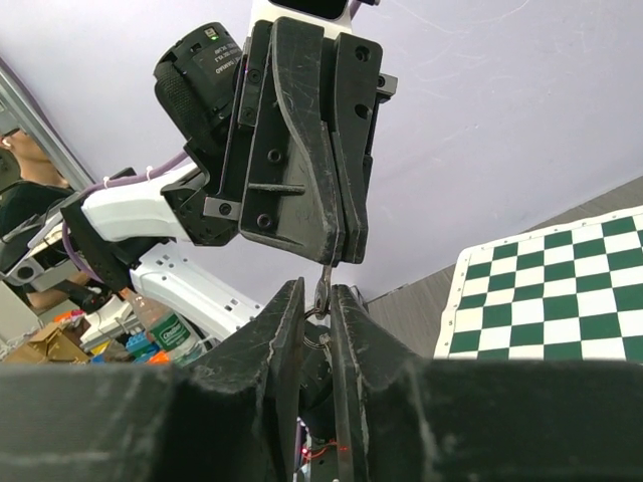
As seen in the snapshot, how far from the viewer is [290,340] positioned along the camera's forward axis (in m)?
0.102

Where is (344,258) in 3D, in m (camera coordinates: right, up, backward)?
(0.007, -0.006, -0.141)

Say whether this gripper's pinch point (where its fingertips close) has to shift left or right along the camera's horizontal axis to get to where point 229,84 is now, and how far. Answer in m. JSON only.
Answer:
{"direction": "left", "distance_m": 0.054}

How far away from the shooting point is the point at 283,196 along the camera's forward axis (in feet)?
0.623

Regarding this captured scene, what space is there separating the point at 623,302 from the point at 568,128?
33.9cm

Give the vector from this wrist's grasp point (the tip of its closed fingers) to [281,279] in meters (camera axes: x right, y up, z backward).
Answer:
(-0.071, -0.054, -0.659)

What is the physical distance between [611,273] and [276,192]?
493 mm

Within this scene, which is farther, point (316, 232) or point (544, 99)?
point (544, 99)

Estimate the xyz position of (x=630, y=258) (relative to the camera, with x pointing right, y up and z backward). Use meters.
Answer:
(0.374, -0.021, -0.520)

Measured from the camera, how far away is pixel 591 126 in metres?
0.690

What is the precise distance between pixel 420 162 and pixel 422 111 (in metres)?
0.080

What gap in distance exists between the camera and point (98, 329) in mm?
1297

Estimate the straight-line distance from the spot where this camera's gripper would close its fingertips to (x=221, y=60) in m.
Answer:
0.185

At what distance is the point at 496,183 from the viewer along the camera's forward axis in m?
0.730

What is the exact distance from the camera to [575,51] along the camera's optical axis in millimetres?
646

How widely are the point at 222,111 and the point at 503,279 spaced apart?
48.2cm

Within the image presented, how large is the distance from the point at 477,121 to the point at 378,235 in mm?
248

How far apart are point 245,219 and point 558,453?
0.173m

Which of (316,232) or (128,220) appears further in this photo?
(128,220)

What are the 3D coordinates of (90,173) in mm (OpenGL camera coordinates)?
(-389, 114, -728)

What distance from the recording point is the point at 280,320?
10.5 cm

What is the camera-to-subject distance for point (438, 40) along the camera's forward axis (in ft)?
2.105

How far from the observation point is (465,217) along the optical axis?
0.755 metres

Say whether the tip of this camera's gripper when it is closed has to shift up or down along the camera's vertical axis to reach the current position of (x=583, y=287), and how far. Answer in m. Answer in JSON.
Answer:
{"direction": "down", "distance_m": 0.039}

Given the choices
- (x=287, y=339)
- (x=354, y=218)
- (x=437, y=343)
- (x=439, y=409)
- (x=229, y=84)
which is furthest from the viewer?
(x=437, y=343)

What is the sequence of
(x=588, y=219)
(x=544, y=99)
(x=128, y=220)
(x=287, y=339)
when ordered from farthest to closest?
(x=544, y=99)
(x=588, y=219)
(x=128, y=220)
(x=287, y=339)

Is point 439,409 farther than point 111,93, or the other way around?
point 111,93
